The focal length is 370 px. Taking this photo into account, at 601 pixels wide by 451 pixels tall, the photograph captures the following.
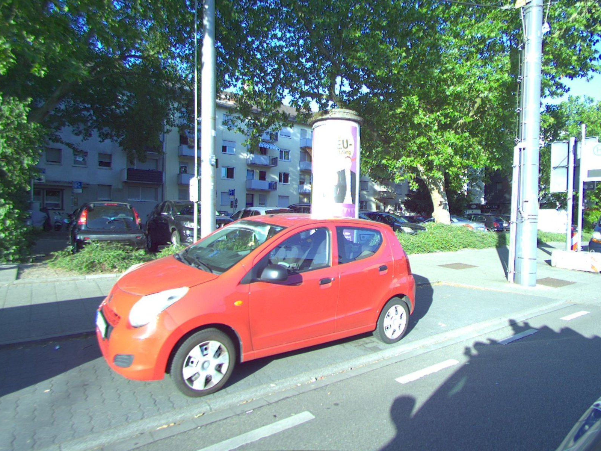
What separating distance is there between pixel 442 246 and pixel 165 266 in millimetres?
12014

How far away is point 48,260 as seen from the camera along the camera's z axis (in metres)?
8.84

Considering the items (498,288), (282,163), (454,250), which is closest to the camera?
(498,288)

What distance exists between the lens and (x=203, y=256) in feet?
12.1

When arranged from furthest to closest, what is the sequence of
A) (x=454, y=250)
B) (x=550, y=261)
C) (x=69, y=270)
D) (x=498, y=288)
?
(x=454, y=250) → (x=550, y=261) → (x=498, y=288) → (x=69, y=270)

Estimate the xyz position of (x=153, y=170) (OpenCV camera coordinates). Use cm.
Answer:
(-1392, -503, 3540)

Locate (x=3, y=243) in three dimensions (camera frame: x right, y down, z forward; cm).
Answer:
(-607, 35, 766)

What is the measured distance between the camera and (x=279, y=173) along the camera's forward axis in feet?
149

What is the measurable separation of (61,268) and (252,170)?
121 feet

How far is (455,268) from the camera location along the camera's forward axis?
30.8ft

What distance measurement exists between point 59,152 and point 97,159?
9.37ft

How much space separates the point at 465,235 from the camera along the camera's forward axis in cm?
1536

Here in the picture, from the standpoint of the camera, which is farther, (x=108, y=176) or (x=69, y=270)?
(x=108, y=176)

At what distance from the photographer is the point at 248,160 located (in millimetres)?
42146

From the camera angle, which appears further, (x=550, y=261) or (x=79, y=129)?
(x=79, y=129)

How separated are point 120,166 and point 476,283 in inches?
1362

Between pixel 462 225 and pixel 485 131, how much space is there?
4511mm

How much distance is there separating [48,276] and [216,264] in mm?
4864

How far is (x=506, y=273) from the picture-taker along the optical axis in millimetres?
9234

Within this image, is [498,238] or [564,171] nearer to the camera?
[564,171]

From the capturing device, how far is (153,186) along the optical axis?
36.9m

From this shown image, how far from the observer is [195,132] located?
811cm

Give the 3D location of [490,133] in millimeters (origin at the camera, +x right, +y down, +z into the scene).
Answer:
(8132, -3805, 15850)
